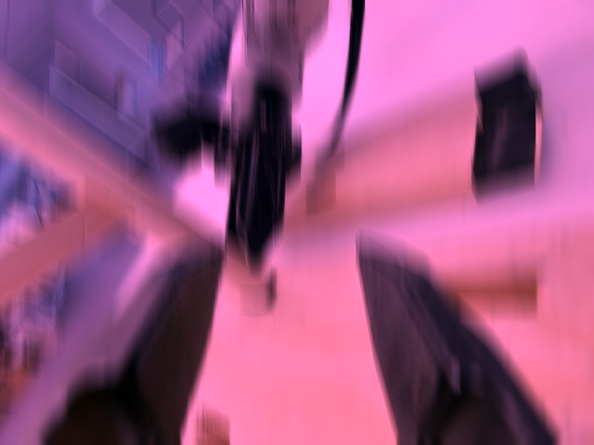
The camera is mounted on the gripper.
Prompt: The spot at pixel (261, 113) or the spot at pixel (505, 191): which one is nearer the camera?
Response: The spot at pixel (505, 191)

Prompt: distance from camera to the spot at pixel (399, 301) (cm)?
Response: 6.6 centimetres

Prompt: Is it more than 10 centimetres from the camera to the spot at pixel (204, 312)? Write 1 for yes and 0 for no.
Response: 0

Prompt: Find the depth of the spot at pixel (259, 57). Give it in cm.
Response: 22.0 centimetres

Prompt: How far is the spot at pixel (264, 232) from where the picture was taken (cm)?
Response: 17.6 centimetres

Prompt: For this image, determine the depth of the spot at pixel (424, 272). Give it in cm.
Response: 6.8 centimetres

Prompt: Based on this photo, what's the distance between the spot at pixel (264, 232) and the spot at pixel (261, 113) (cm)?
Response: 9.3 centimetres

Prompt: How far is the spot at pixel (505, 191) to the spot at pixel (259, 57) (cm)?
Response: 19.5 centimetres

